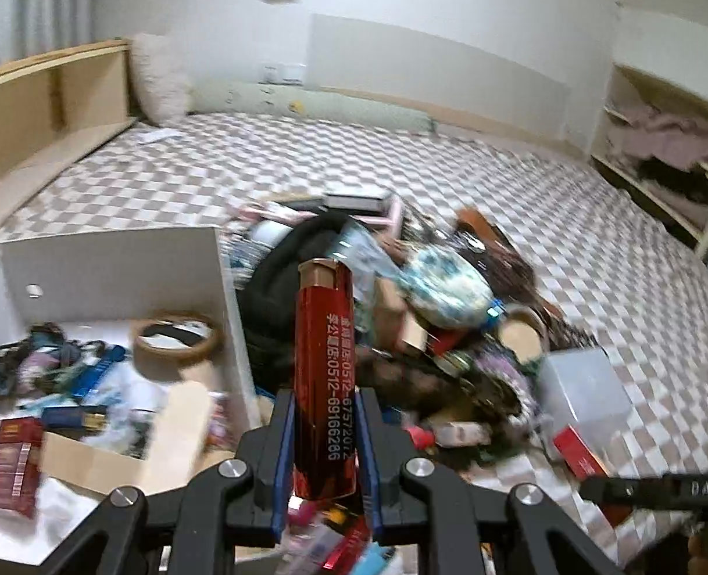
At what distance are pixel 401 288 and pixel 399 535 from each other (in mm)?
284

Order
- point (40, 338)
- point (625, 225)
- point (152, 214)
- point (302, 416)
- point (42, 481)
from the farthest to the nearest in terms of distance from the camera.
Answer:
point (625, 225) → point (152, 214) → point (40, 338) → point (42, 481) → point (302, 416)

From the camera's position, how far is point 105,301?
0.325m

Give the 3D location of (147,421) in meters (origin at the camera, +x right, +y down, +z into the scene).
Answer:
(-0.151, 0.099, 0.219)

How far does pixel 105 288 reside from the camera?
31.7 cm

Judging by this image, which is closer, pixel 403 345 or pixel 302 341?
pixel 302 341

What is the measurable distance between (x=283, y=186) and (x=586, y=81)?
154.3 centimetres

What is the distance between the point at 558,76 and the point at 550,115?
199 millimetres

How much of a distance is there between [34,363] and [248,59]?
1269 mm

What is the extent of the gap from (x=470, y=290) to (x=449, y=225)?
36.3 cm

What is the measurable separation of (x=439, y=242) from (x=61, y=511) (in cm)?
44.8

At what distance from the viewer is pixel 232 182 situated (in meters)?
0.683

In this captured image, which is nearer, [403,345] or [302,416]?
[302,416]

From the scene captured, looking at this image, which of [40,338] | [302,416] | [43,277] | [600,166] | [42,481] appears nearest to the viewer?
[302,416]

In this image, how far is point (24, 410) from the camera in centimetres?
21.2

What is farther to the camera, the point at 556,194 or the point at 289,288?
the point at 556,194

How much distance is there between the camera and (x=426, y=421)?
29.0 cm

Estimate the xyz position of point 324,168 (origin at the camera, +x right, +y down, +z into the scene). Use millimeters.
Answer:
(-67, -280, 808)

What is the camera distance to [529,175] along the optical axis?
107.5cm

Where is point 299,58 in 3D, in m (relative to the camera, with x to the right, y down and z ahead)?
(-0.181, -0.857, 1.126)

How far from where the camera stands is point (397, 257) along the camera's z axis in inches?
15.49

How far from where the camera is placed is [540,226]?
0.778m

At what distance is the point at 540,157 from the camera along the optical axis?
1.288m
